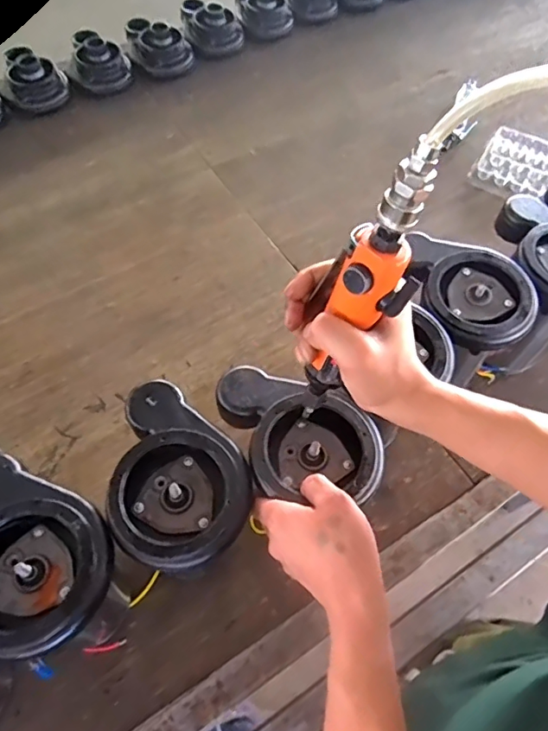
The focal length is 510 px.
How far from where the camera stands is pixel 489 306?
1.780 ft

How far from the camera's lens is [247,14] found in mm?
1119

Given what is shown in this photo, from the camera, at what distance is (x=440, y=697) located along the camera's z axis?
0.406 meters

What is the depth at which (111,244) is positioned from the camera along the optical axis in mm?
824

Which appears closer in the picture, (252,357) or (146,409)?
(146,409)

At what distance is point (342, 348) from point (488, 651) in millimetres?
318

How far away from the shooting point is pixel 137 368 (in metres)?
0.706

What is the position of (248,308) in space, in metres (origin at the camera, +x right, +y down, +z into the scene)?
(-0.038, -0.083, 0.751)

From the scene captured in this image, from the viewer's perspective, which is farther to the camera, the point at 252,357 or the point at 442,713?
the point at 252,357

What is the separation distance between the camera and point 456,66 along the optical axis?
1.104 meters

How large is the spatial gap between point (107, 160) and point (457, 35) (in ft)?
2.700

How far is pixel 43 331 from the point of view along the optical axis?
2.391ft

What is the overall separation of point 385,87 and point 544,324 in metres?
0.620

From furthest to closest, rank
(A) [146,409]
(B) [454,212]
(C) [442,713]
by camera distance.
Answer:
(B) [454,212] → (A) [146,409] → (C) [442,713]

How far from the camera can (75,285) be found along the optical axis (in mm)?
767

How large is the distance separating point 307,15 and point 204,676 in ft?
4.188

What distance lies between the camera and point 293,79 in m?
1.040

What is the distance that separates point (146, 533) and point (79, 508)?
0.060 metres

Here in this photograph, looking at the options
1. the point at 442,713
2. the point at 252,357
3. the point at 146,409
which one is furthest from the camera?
the point at 252,357

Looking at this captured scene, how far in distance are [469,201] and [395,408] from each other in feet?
2.193

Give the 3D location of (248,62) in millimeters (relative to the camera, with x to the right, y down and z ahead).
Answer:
(-54, -645, 1086)

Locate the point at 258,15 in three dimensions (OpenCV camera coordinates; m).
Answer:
(-0.033, -0.765, 1.115)

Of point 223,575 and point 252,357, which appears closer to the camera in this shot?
point 223,575
